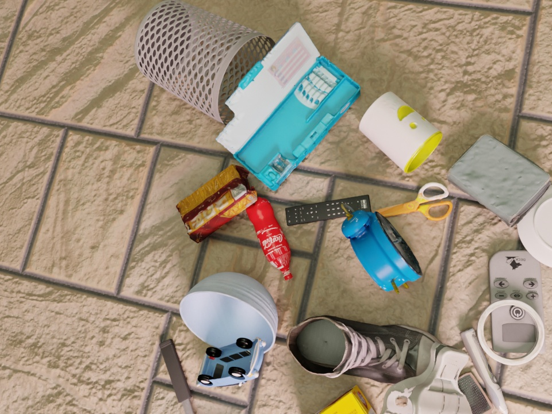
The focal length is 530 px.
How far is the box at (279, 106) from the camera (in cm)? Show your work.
Opposite edges: (329, 60), (236, 159)
Physical span parallel to the image plane ≈ 22.3 cm
Apparent span = sqrt((329 - 236)^2 + (159 - 60)^2) = 136 px
Distance = focal length * physical span / apparent span = 530 * 22.3 / 136 = 86.9 cm
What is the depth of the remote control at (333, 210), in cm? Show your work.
Opposite edges: (285, 216), (370, 203)
Physical span parallel to the image plane ≈ 14.1 cm
Apparent span = sqrt((370 - 285)^2 + (216 - 203)^2) = 86 px
Distance = focal length * physical span / apparent span = 530 * 14.1 / 86 = 86.9 cm
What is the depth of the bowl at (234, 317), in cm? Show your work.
Opposite edges: (179, 312), (277, 312)
Physical span parallel to the image plane ≈ 15.0 cm
Apparent span = 277 - 179 = 98 px
Distance = focal length * physical span / apparent span = 530 * 15.0 / 98 = 81.1 cm
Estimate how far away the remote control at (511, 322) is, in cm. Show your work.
Opposite edges: (514, 250), (518, 353)
Physical span parallel to the image plane ≈ 15.4 cm
Apparent span = sqrt((518 - 514)^2 + (353 - 250)^2) = 103 px
Distance = focal length * physical span / apparent span = 530 * 15.4 / 103 = 79.2 cm
